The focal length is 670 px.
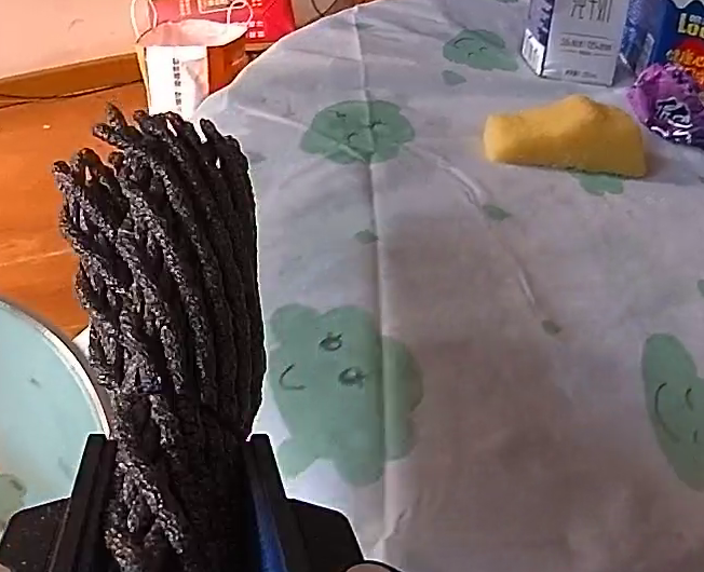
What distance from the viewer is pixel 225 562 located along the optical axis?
0.311 ft

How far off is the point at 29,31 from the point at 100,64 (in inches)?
8.10

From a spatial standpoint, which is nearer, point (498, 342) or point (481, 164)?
point (498, 342)

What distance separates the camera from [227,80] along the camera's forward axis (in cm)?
133.1

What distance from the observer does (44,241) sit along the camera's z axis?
1163 mm

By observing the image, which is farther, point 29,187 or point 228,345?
point 29,187

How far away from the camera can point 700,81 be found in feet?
1.289

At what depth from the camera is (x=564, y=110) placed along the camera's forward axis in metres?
0.304

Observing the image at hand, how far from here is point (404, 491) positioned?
0.559 feet

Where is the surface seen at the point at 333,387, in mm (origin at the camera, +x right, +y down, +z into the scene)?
(-5, 30, 195)

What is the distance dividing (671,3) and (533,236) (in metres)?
0.224

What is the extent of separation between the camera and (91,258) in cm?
12.7

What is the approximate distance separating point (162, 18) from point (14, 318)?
1.345m

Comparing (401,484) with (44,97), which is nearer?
(401,484)

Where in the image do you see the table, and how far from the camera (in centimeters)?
(554,501), 17.4 centimeters

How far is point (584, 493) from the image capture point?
0.579 ft

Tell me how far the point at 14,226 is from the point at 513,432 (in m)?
1.227

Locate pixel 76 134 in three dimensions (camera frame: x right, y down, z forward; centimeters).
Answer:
(-62.8, -35.9, 142.5)
